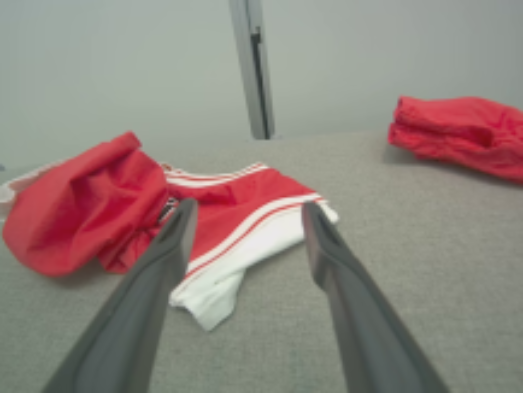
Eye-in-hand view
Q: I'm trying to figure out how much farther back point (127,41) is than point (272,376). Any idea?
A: Around 46.7 centimeters, I think.
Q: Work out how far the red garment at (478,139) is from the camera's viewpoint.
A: Approximately 25.4 centimeters.
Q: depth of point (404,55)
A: About 57.2 centimeters from the camera.
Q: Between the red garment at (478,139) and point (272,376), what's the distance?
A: The distance is about 27.4 centimeters.
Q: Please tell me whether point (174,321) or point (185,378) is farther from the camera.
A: Point (174,321) is more distant.
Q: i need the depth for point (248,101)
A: It's 67.3 centimeters away.
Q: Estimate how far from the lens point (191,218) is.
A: 9.5 centimeters from the camera.
